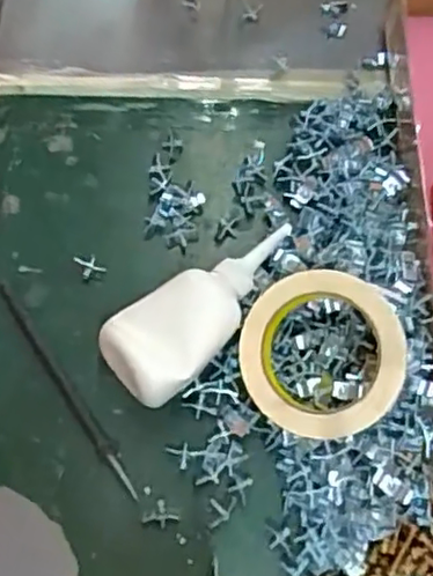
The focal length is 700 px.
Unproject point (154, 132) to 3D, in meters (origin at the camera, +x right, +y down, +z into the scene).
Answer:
(-0.052, -0.131, 0.573)

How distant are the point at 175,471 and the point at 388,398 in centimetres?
15.5

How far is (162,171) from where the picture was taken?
1.842ft

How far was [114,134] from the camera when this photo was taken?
1.877 ft

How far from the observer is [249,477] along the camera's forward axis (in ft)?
1.616

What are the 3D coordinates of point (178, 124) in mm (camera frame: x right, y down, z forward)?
(-33, -140, 581)

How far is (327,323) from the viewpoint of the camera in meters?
0.514

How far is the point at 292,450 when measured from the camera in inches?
19.40

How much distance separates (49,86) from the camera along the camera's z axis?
23.28 inches

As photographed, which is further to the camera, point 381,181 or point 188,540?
point 381,181

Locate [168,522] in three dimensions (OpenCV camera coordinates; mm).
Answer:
(-33, 156, 484)

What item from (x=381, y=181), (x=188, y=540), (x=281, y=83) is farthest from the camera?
(x=281, y=83)

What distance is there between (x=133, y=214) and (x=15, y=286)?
0.108 meters

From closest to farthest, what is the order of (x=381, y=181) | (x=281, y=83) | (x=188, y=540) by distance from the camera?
(x=188, y=540) → (x=381, y=181) → (x=281, y=83)

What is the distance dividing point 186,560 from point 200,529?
21mm

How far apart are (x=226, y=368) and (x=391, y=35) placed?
327mm

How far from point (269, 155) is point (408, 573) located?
1.039 ft

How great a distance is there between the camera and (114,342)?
1.587ft

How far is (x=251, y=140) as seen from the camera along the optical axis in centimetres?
57.2

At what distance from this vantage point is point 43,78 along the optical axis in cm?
59.2

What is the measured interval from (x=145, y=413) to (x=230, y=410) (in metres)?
0.062

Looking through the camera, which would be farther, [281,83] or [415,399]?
[281,83]
